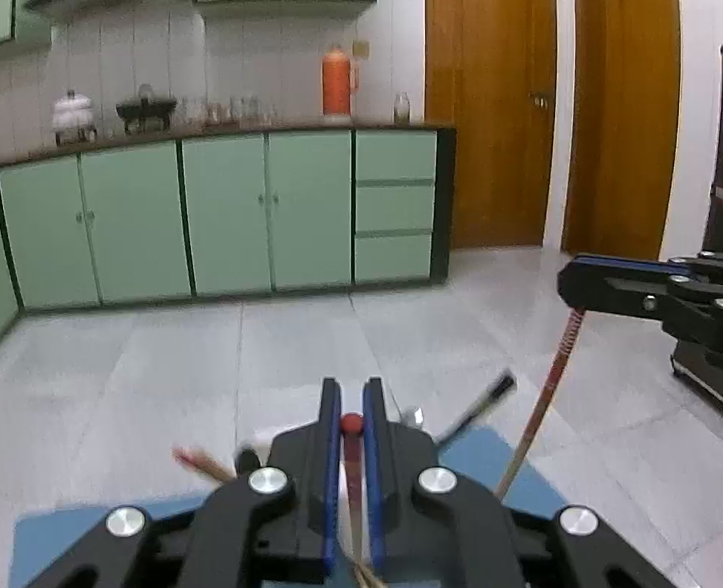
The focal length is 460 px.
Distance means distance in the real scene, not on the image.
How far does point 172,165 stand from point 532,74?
2158 mm

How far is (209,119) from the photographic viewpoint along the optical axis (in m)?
1.843

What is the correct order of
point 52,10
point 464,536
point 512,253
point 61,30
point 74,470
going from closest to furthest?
point 464,536 → point 74,470 → point 52,10 → point 61,30 → point 512,253

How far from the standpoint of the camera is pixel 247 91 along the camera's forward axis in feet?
7.171

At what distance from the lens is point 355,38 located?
86.16 inches

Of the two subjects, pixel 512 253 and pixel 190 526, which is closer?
pixel 190 526

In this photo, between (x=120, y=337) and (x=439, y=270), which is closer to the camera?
(x=120, y=337)

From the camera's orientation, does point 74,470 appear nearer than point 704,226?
Yes

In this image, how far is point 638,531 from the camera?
879 mm

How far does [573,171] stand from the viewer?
2604 millimetres

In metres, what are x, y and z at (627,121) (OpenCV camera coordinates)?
(1.572, -1.001, 2.220)

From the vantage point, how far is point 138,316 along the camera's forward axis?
191.6cm

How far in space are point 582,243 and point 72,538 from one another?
3.110 meters

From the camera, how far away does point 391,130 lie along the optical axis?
1.879 metres

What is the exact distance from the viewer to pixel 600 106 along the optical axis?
8.019 ft

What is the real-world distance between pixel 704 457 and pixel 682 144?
1455mm

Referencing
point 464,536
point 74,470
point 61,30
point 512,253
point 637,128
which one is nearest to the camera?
point 464,536

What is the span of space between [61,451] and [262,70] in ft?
6.557

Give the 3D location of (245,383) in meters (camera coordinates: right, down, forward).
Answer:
(-0.392, 0.304, 1.497)

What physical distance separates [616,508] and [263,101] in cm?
233.9

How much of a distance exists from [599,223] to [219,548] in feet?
10.017

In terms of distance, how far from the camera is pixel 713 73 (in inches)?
54.74

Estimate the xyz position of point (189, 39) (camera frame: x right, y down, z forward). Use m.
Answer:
(-0.894, -1.328, 2.003)
